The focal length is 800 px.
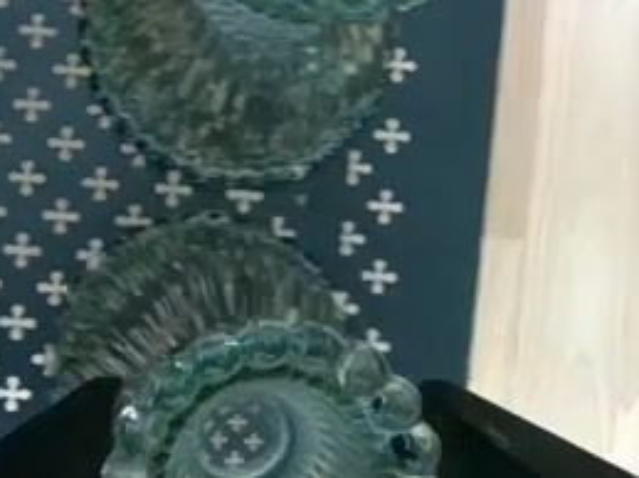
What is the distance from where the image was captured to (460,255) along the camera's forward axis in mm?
191

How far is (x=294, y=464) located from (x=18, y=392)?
0.098m

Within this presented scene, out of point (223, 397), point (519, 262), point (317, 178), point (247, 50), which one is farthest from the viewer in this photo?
point (519, 262)

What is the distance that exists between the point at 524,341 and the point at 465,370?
16.2 cm

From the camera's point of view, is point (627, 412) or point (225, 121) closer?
point (225, 121)

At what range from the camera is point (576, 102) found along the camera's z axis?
1.146ft

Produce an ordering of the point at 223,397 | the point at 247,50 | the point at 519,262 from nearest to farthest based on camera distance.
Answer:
the point at 223,397, the point at 247,50, the point at 519,262

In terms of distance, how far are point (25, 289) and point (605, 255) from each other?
0.259 m

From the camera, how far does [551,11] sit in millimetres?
346

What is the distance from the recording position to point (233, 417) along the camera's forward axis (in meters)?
0.091

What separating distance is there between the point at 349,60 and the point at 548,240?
0.676 feet

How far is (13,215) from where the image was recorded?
6.61 inches

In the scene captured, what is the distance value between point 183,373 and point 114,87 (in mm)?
91

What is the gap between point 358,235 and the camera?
18.6 centimetres

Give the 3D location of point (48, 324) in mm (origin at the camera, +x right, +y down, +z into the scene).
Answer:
(-60, 19, 170)

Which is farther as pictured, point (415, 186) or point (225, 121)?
point (415, 186)

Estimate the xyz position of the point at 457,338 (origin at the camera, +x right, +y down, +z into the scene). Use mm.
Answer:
(31, 23, 192)

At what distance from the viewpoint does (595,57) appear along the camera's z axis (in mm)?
351

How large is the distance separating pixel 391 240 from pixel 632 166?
0.204 meters

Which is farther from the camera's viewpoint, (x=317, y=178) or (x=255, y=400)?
(x=317, y=178)

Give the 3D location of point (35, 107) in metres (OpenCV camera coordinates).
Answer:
(-0.062, -0.029, 0.169)

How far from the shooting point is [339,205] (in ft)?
0.606

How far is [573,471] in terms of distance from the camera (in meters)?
0.081
